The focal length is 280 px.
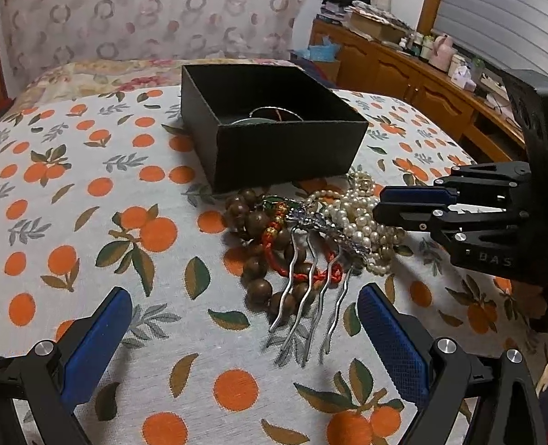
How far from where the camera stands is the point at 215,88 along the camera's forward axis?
25.5 cm

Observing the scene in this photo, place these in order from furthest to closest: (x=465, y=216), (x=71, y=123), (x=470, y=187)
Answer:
(x=71, y=123) → (x=470, y=187) → (x=465, y=216)

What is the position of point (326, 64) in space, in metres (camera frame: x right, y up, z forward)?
(0.390, 1.088, 1.714)

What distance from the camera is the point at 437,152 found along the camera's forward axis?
13.81 inches

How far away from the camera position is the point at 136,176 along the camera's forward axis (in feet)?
0.647

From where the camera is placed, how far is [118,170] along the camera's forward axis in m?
0.197

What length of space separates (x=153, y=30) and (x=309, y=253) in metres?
2.053

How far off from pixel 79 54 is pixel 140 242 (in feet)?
6.816

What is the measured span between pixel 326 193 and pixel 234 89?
145 millimetres

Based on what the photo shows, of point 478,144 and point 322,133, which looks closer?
point 322,133

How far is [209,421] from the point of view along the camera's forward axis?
0.104 m

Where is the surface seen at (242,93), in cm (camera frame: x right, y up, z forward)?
(-3.1, 13.4, 27.2)

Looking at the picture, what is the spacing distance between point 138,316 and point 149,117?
0.700ft

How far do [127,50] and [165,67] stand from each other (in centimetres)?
82.2

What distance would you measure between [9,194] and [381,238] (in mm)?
296

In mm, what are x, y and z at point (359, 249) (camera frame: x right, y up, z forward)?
(56, -18, 179)

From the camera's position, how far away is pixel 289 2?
1654 millimetres

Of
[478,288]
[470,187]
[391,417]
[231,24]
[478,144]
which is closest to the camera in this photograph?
[391,417]

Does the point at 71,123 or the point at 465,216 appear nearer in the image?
the point at 465,216

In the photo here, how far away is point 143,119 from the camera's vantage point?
0.253 metres

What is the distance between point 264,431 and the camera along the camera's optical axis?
106mm

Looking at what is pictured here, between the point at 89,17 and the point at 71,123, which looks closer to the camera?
the point at 71,123

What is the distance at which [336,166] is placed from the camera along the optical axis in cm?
23.6
